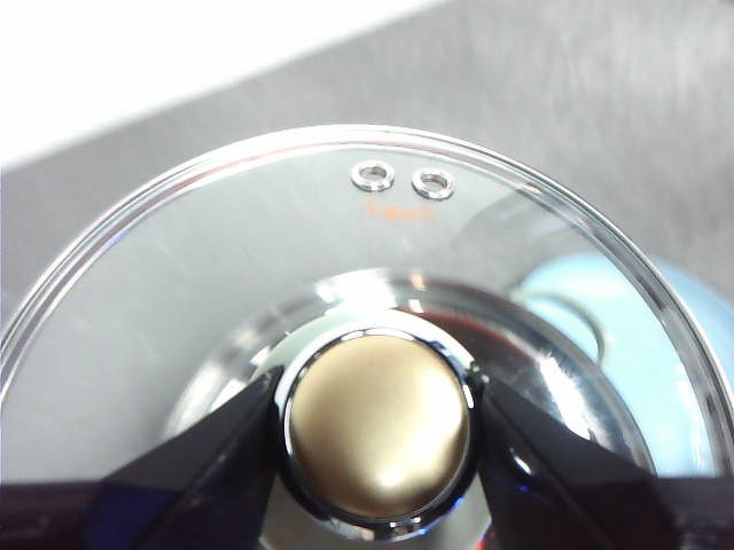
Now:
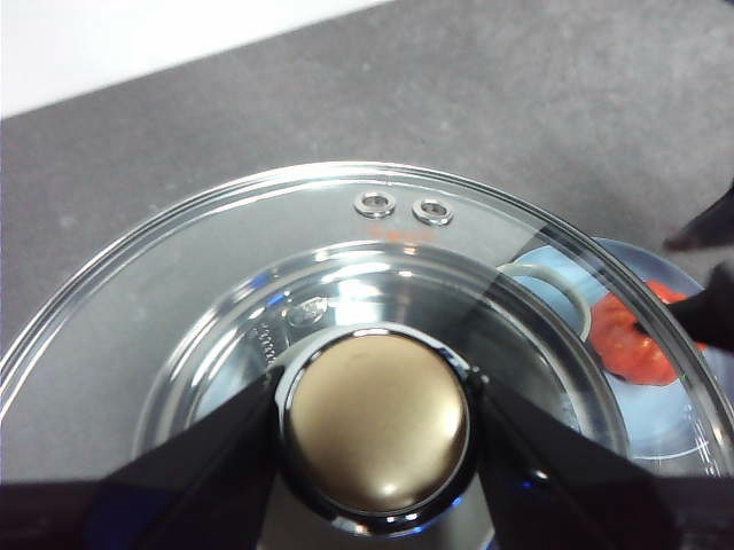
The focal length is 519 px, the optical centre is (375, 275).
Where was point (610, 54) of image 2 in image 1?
[612, 60]
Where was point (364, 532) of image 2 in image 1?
moved
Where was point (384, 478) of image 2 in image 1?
moved
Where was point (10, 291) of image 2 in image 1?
hidden
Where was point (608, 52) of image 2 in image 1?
[610, 58]
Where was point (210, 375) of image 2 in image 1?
hidden
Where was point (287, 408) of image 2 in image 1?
moved
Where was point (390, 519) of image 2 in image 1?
moved
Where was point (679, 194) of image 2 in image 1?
[692, 199]
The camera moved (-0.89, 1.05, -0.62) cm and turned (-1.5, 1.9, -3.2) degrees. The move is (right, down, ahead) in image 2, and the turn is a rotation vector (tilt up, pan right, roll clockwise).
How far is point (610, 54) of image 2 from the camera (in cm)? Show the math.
Match in image 1: (612, 60)
Lens distortion: small
With the camera's turn undone = (612, 60) rotated by (1.5, -1.9, 3.2) degrees = (606, 60)
Disparity in y = 60 - 54 = 6 px, too small to triangulate
Estimated depth ≈ 70.2 cm
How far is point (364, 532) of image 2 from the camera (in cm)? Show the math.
Match in image 1: it moved, so can't triangulate
Estimated depth ≈ 9.5 cm
